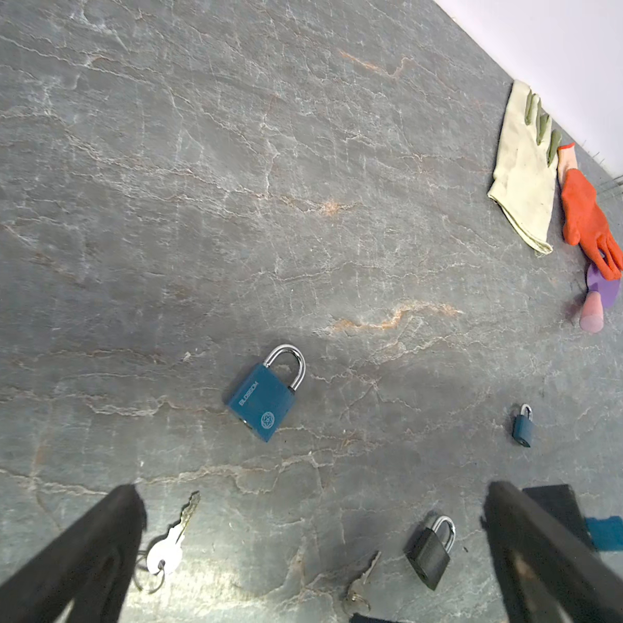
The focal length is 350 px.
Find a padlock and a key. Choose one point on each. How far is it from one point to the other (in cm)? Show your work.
Padlock: at (263, 398), depth ≈ 23.5 cm
Key: at (166, 550), depth ≈ 20.3 cm
Gap in the image plane ≈ 9.1 cm
Depth gap = 23.5 − 20.3 = 3.2 cm
Total distance = √(gap in the image plane² + depth gap²) = √(9.1² + 3.2²) = 9.6 cm
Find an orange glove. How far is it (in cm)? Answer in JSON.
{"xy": [585, 230], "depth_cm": 55.6}
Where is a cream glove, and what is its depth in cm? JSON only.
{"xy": [523, 189], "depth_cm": 48.4}
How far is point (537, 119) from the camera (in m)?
0.547
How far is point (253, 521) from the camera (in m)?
0.231
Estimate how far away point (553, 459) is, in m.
0.418
